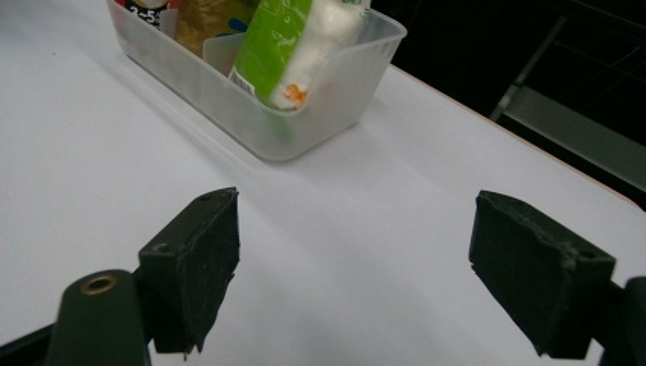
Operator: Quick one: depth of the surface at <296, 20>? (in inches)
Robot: The camera is 7.4 in from the surface at <296, 20>.
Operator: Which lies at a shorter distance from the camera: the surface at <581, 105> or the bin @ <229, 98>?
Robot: Should be the bin @ <229, 98>.
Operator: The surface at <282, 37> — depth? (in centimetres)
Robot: That's 19.0 cm.
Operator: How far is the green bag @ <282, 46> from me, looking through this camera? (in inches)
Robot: Close to 7.5 in.
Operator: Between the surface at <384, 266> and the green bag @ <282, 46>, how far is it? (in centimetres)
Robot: The distance is about 14.4 cm.
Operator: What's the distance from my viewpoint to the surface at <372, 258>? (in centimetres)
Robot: Somewhere near 20.6 cm.
